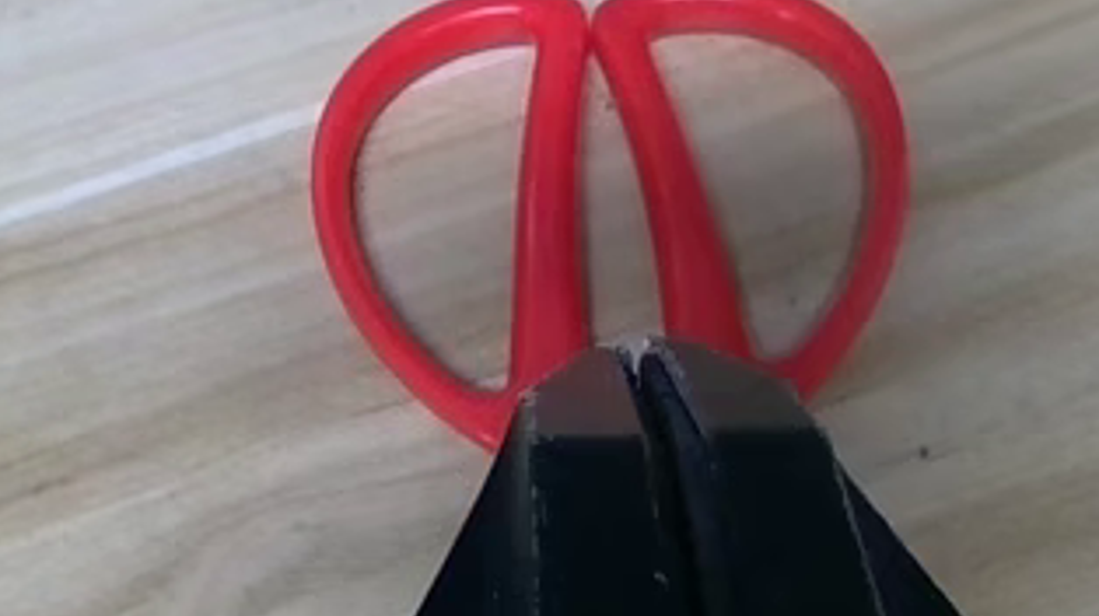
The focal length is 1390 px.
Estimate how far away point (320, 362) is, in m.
0.198
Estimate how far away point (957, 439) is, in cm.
18.0
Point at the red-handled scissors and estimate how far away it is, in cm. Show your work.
Position in the image: (701, 302)
Edges: (323, 246), (903, 149)
Apparent span = √((903 − 323)² + (246 − 149)²) = 588 px
True span ≈ 8.7 cm
Depth = focal length × true span ÷ apparent span = 1390 × 8.7 ÷ 588 = 20.6 cm
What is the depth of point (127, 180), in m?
0.223
